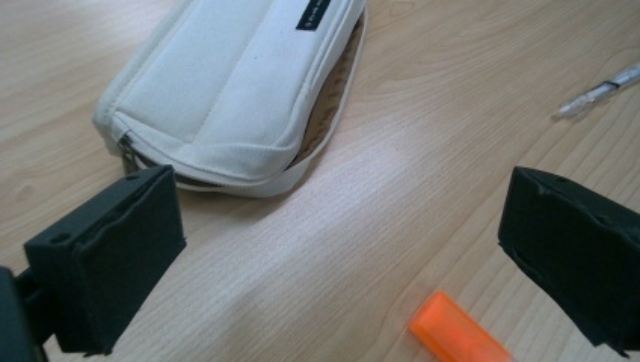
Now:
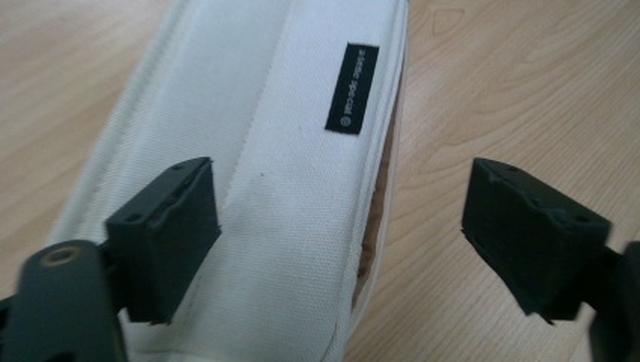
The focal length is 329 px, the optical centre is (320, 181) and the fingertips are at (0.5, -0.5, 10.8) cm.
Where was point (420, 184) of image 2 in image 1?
[369, 100]
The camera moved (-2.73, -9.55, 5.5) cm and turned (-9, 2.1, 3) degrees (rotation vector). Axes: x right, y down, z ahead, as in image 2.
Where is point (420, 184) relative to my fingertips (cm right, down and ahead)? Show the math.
Match in image 1: (369, 100)
Lens distortion: small
With the camera's turn undone = (369, 100) rotated by (9, -2.1, -3) degrees = (353, 41)
Shift in y = 41 - 184 = -143 px
Pixels from centre = 41 - 181 = -140 px
Depth = (focal length * move down - pixels from centre * move ahead) / shift = (329 * (-9.55) - (-140) * 5.5) / (-143) = (-3141.95 - (-770)) / (-143) = -2371.95 / (-143) = 16.6 cm
Right of the camera = (x - centre x) * depth / focal length = (420 - 320) * 16.6 / 329 = 5.0 cm
Down from the camera = (y - centre y) * depth / focal length = (184 - 181) * 16.6 / 329 = 0.2 cm
Offset = (right, down, depth) - fingertips = (5.0, 0.2, 16.6) - (0.5, -0.5, 10.8) = (4.5, 0.7, 5.8) cm
Would closing now pinch that exact spot? no
